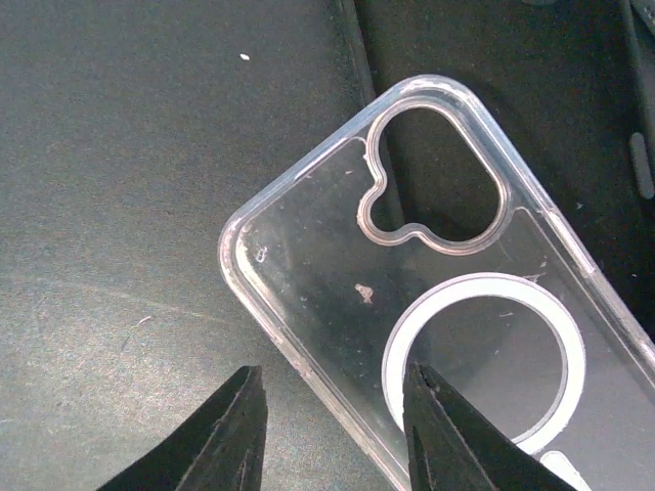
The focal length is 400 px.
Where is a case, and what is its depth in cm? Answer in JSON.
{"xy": [510, 309], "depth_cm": 11.8}
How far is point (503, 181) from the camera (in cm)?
11.7
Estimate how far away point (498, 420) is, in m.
0.120
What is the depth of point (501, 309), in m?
0.118
